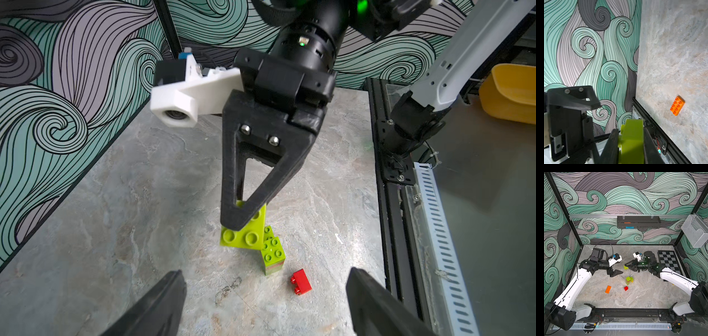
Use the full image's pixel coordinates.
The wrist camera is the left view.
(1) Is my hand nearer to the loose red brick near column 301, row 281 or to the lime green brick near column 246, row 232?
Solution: The lime green brick
